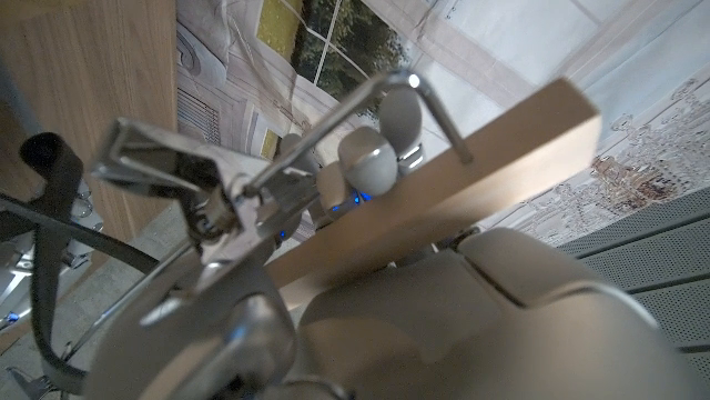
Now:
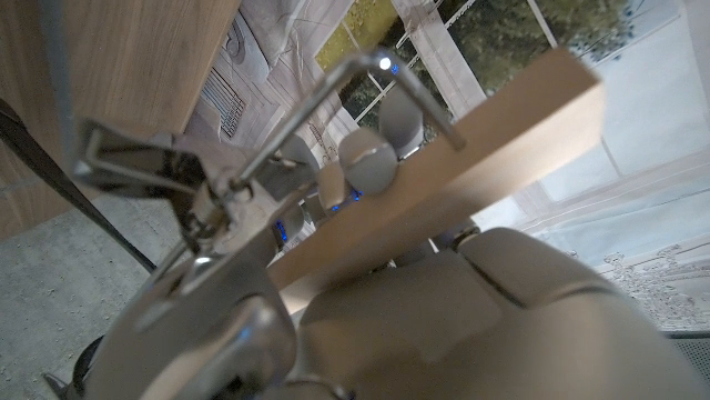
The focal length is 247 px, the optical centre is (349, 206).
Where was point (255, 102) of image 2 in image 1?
[225, 106]
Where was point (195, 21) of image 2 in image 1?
[139, 45]
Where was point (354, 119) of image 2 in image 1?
[312, 82]
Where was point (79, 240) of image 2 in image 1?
[121, 284]
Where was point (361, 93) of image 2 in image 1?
[308, 53]
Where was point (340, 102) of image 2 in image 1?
[293, 70]
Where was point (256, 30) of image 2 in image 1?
[200, 34]
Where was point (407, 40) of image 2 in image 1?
out of view
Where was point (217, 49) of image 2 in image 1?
[174, 68]
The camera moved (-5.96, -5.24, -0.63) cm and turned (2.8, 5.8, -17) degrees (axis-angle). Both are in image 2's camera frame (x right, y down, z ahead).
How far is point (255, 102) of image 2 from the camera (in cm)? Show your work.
In image 1: (225, 106)
Lens distortion: small, but non-square pixels can throw off triangulation
Depth by eye ≈ 56.9 cm
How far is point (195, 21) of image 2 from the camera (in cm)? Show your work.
In image 1: (139, 45)
Lens distortion: small, but non-square pixels can throw off triangulation
Depth by eye ≈ 40.8 cm
